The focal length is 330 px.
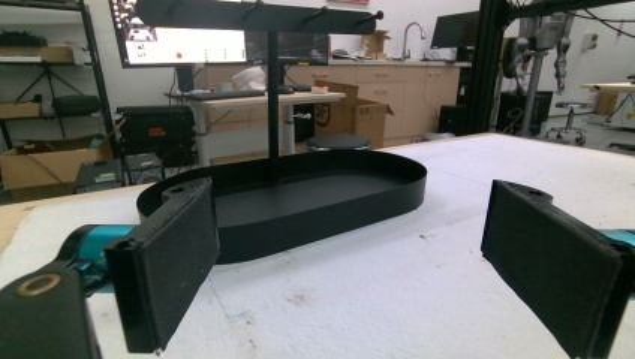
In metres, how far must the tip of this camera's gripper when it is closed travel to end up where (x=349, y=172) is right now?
0.323

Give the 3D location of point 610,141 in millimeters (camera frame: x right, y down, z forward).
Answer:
(3108, -406, 3427)

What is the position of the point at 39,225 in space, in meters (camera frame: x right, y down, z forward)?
(-0.258, 0.042, 0.299)

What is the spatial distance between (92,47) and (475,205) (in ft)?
6.733

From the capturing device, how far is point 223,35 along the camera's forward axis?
1639 mm

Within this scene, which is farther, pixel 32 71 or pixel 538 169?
pixel 32 71

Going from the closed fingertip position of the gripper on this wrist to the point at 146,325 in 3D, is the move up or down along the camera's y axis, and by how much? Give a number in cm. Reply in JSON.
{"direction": "down", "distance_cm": 2.1}

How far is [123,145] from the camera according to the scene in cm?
236.1

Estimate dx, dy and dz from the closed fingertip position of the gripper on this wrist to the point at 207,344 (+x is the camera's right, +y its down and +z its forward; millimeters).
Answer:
(-67, 79, 56)

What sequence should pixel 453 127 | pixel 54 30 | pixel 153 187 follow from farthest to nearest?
pixel 453 127
pixel 54 30
pixel 153 187

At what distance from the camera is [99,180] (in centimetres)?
130.1

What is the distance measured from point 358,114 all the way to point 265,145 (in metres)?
0.688

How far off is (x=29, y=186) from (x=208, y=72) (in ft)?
4.298

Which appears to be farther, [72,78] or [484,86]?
[72,78]

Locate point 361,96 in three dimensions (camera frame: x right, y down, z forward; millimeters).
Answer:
(387, -732, 2865)

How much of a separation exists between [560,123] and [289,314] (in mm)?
4564

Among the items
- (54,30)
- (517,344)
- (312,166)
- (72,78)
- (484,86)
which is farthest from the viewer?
(72,78)

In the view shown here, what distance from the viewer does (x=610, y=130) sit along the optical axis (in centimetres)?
392.5

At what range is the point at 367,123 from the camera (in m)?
2.341

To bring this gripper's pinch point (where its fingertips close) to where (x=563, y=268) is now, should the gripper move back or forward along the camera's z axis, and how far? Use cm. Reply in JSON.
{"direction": "back", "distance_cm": 4.7}

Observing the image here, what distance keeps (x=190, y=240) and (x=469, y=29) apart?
367.9 cm

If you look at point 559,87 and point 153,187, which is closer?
point 153,187

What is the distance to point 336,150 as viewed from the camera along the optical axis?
0.439m

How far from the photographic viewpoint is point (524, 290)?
0.264ft

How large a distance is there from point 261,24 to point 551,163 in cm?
45.8

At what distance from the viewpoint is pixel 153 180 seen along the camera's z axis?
1.553 m

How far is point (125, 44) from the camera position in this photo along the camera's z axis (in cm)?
139.4
